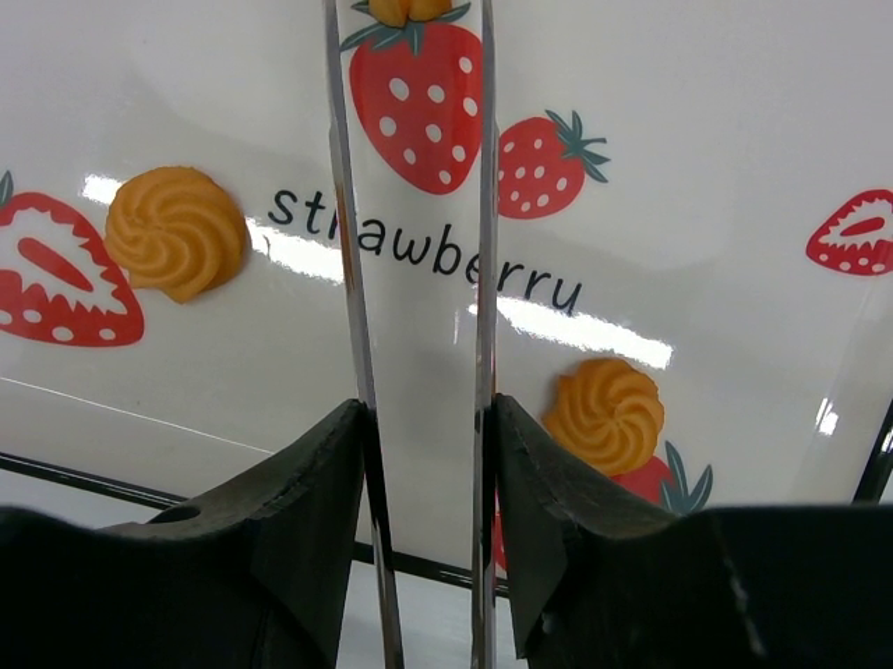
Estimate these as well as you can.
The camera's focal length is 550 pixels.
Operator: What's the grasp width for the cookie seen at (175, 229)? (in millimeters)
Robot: 40 millimeters
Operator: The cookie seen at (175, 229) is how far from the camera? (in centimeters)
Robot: 16.4 centimeters
